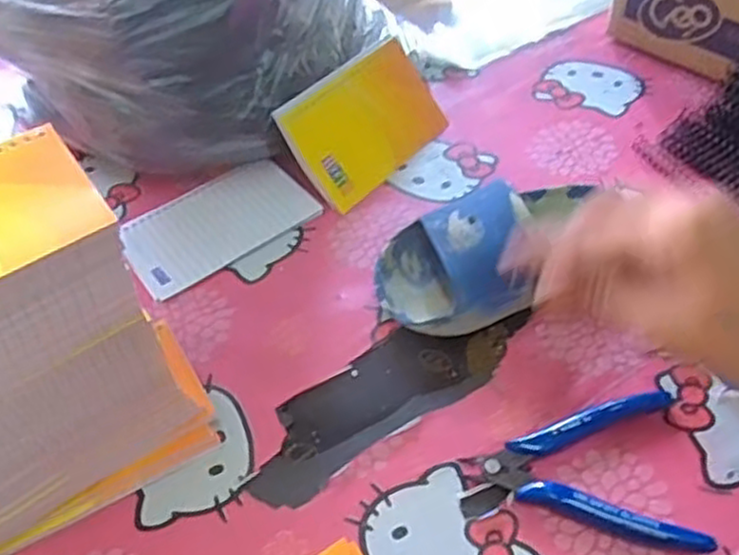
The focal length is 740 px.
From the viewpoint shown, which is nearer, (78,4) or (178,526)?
(178,526)

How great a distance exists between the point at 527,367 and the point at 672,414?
0.270 feet

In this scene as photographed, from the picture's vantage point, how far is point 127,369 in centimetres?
34.9

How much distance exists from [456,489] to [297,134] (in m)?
0.266

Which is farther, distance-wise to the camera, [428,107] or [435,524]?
[428,107]

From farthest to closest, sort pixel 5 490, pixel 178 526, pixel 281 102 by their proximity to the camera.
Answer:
pixel 281 102 > pixel 178 526 > pixel 5 490

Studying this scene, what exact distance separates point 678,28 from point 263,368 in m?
0.437

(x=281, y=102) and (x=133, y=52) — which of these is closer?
(x=133, y=52)

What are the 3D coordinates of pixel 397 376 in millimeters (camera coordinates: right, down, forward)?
(17, 59, 437)

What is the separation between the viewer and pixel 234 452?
0.410 meters

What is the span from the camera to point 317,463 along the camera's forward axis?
402mm

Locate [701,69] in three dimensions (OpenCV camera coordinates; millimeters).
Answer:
(267, -167, 593)

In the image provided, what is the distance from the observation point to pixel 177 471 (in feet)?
1.326

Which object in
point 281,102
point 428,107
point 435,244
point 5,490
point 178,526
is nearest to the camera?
point 5,490

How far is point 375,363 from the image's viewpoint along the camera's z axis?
1.456 feet

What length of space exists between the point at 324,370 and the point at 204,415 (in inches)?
3.03

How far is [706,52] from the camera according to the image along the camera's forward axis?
23.44 inches

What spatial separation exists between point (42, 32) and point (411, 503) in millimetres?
371

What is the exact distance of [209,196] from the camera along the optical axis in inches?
21.64

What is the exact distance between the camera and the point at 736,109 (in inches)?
21.95

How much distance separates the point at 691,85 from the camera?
58.8 cm

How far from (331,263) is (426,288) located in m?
0.070

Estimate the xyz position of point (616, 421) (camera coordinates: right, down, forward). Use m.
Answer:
(0.137, 0.080, 0.409)
